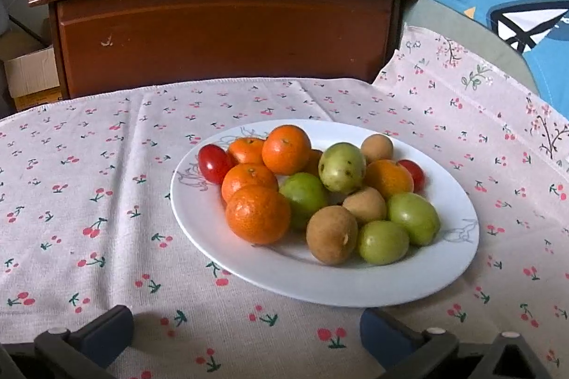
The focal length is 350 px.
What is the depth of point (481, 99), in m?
0.277
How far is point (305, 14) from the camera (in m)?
0.362
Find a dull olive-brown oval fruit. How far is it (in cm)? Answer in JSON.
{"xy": [333, 227], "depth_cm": 16.1}
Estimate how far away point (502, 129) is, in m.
0.258
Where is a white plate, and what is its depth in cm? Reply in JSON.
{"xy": [283, 267], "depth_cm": 16.3}
